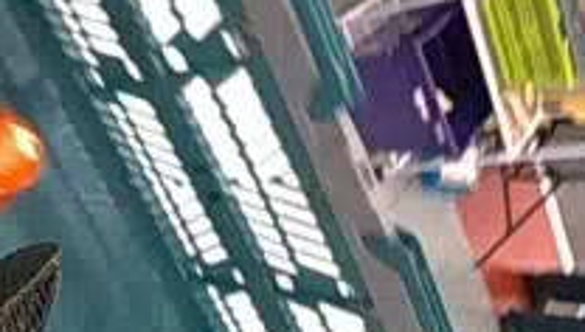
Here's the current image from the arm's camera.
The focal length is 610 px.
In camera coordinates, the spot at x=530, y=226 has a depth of 3.1 metres.
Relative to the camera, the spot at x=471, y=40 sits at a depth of 1.9 metres.
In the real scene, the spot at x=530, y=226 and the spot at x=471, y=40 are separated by 1.6 metres, point to point.
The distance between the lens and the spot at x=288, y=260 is 0.4 metres.
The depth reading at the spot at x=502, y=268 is 2.9 metres.
